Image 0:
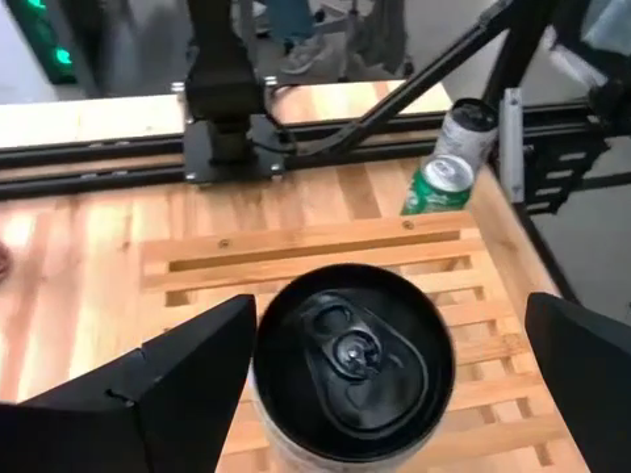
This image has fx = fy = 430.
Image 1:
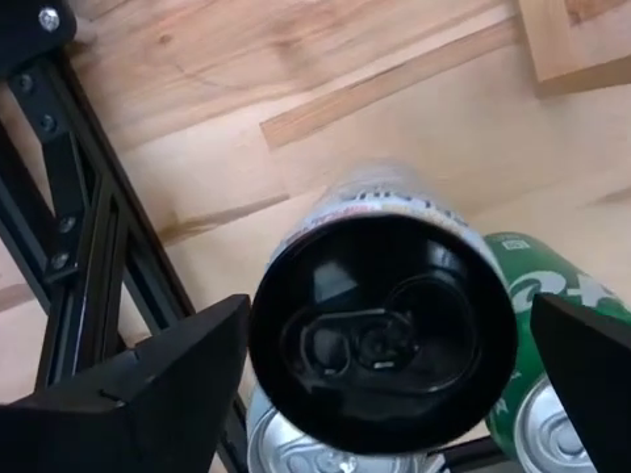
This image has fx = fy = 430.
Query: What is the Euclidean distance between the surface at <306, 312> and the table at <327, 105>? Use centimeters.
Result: approx. 16 cm
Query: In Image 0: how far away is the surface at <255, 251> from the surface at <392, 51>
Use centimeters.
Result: approx. 206 cm
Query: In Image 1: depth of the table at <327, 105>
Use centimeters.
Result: approx. 23 cm
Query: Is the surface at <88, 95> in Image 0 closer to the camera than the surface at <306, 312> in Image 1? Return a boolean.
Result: false
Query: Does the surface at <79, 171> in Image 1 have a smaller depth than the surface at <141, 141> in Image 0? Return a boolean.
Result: true
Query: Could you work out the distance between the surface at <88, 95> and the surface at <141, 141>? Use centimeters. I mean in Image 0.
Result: approx. 122 cm
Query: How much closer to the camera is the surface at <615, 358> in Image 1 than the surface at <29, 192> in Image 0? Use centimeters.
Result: 48 cm
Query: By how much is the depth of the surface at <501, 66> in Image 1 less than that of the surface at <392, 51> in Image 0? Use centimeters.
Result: 189 cm
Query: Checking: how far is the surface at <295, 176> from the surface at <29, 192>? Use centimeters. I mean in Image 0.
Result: approx. 32 cm
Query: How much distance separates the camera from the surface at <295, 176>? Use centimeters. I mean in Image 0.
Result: approx. 59 cm
